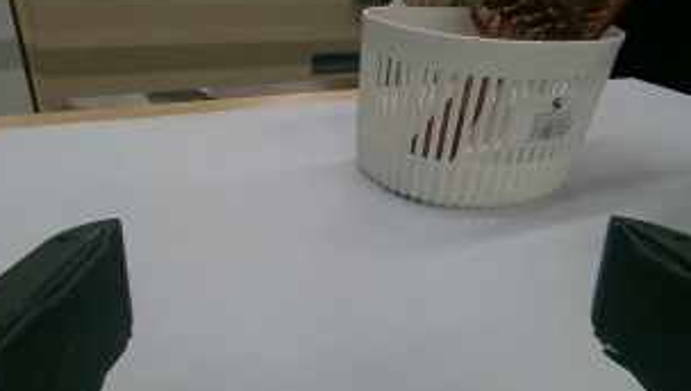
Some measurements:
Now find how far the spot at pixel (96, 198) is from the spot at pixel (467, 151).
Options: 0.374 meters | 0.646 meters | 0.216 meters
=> 0.216 meters
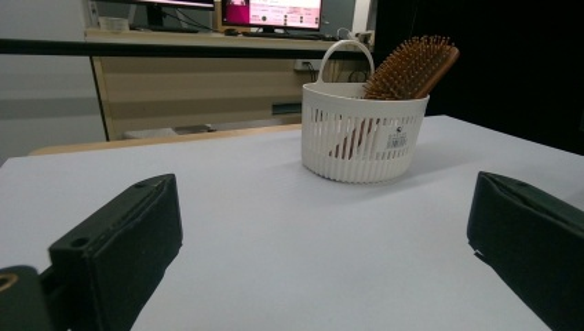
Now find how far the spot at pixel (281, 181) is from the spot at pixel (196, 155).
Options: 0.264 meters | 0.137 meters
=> 0.137 meters
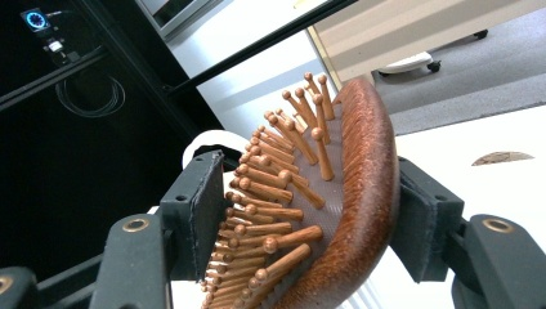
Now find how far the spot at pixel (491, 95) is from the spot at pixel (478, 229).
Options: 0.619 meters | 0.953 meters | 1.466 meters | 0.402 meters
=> 1.466 meters
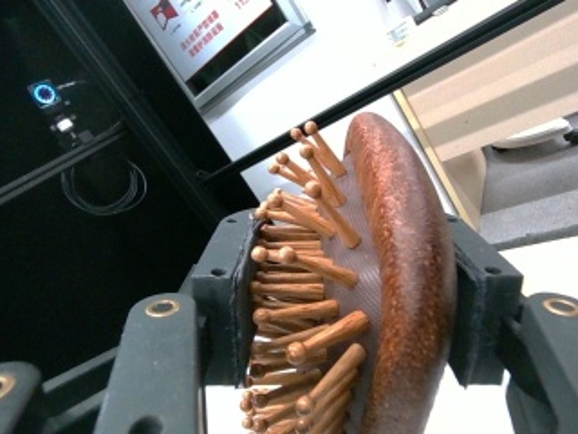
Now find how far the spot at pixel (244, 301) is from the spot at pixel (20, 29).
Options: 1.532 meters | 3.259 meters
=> 1.532 meters
